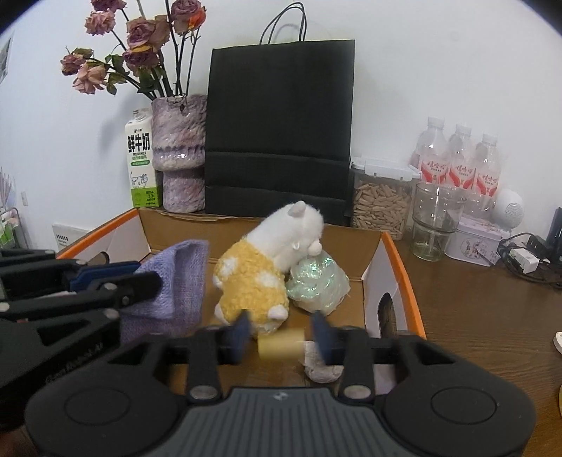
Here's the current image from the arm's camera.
- what is distance of the spot at 357,324 to the camera
In millimetres, please.
- 246 mm
- Which sits in front relative to the camera, the spot at 308,219 or the spot at 332,36?
- the spot at 308,219
- Could you estimate how far the spot at 464,81 is from the camera? In millimetres, please.
- 331 mm
- Farther one, the spot at 223,266 or the spot at 368,387?
- the spot at 223,266
- Can you tell how far the spot at 136,135 is from the camera? In millimetres, please.
- 464 mm
